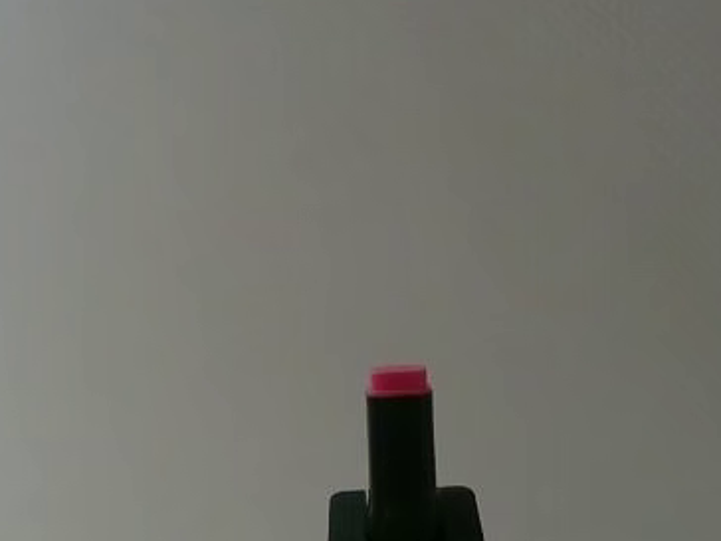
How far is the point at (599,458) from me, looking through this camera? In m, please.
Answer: Maybe 0.252 m.
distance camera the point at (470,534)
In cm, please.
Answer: Depth: 15.1 cm.
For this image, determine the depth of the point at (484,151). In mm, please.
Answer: Approximately 229 mm.
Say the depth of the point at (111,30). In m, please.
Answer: Its depth is about 0.276 m.
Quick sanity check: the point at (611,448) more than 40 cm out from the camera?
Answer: nope
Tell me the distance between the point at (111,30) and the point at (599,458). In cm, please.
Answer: Estimated: 22.1 cm.
